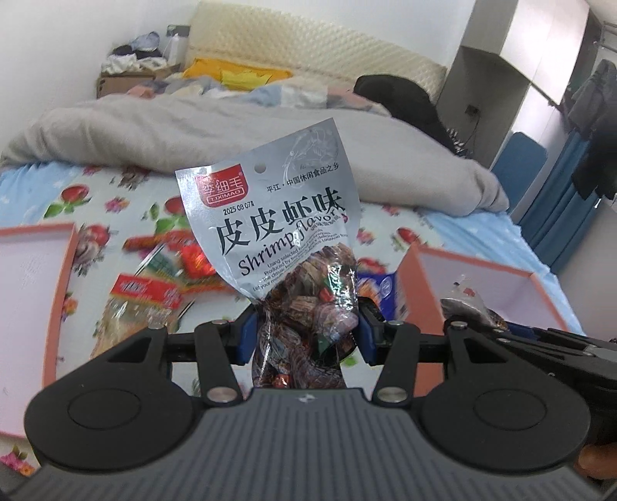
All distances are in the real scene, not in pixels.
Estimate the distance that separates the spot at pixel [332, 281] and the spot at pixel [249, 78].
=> About 1621 mm
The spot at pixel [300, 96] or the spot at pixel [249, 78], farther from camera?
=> The spot at pixel [249, 78]
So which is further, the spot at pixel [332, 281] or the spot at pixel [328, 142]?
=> The spot at pixel [328, 142]
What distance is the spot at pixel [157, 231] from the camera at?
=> About 462 mm
